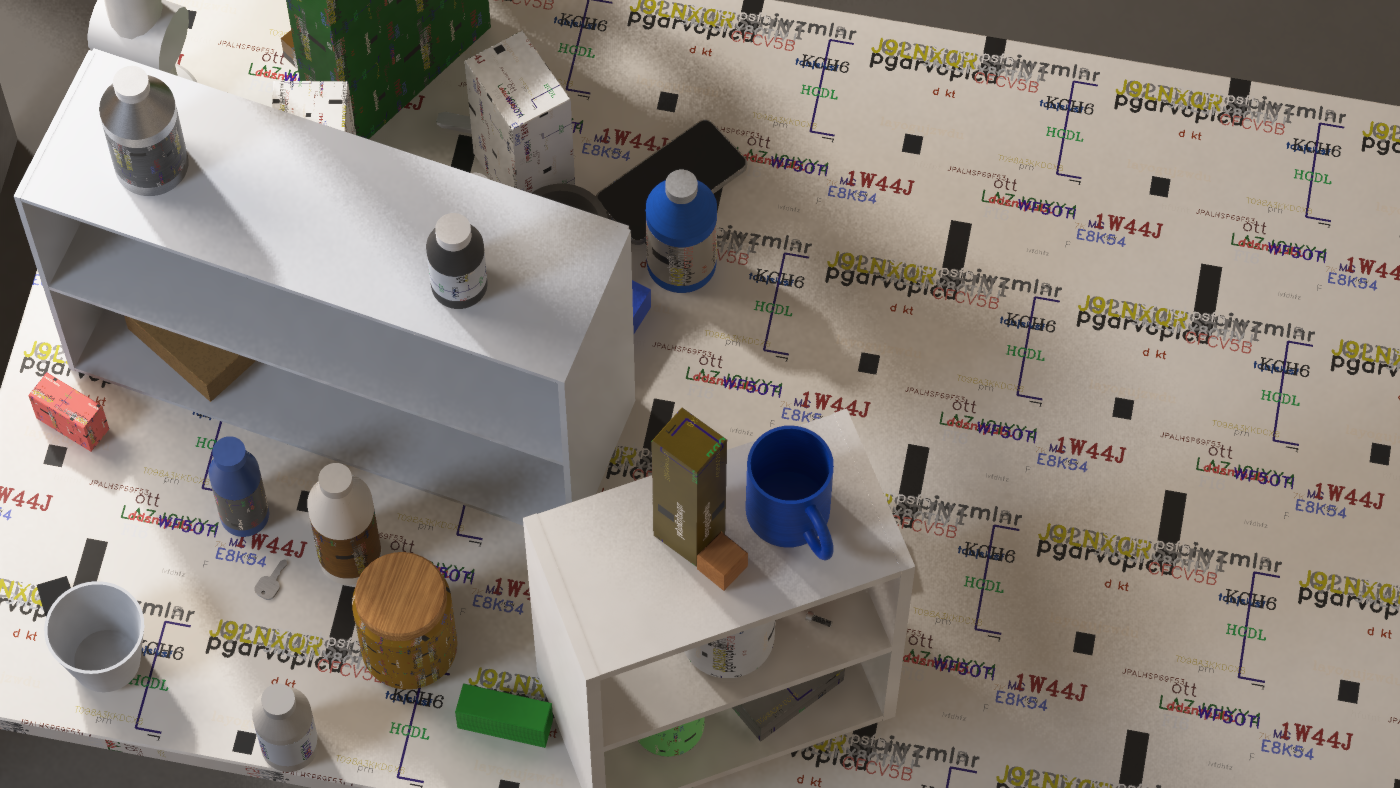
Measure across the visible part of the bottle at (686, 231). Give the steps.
Physical size ≈ 6.6 cm
Edge pixels: (646, 231), (716, 231)
Apparent size = 716 - 646 = 70 px
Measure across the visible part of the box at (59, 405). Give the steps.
Physical size ≈ 7.9 cm
Edge pixels: (33, 389), (104, 433)
Apparent size = √((104 - 33)² + (433 - 389)²) = 84 px
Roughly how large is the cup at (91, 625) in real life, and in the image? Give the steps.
Physical size ≈ 9.8 cm
Edge pixels: (61, 595), (137, 671)
Apparent size = √((137 - 61)² + (671 - 595)²) = 107 px
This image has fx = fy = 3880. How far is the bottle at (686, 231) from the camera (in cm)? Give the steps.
Distance = focal length × physical size / apparent size = 3880 × 6.6 / 70 = 365.8 cm
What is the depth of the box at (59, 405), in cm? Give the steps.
Distance = focal length × physical size / apparent size = 3880 × 7.9 / 84 = 364.9 cm
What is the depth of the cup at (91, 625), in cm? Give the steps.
Distance = focal length × physical size / apparent size = 3880 × 9.8 / 107 = 355.4 cm
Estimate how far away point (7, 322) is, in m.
4.415
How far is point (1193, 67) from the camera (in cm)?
456.8
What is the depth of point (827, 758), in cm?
354.5
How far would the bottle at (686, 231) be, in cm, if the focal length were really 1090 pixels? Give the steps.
Distance = focal length × physical size / apparent size = 1090 × 6.6 / 70 = 102.8 cm
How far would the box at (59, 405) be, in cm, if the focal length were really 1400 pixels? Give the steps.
Distance = focal length × physical size / apparent size = 1400 × 7.9 / 84 = 131.7 cm
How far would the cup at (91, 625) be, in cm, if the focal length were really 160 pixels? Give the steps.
Distance = focal length × physical size / apparent size = 160 × 9.8 / 107 = 14.7 cm
